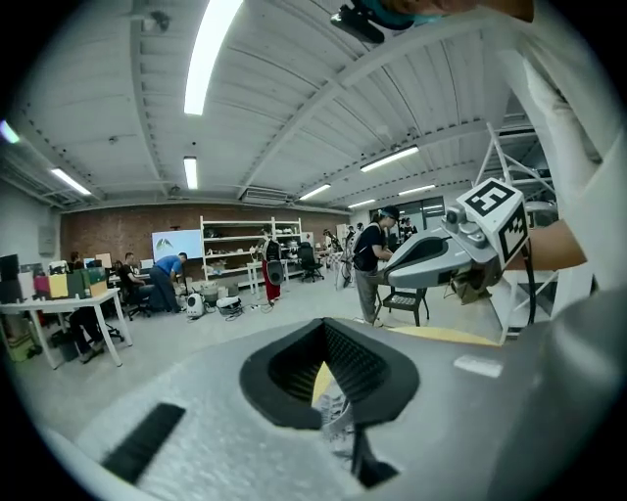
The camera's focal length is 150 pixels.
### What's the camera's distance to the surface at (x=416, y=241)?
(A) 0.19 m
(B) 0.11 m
(A) 0.19 m

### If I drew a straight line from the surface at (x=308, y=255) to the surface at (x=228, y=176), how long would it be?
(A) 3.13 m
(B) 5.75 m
(A) 3.13 m

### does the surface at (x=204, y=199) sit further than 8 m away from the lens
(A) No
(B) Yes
(A) No

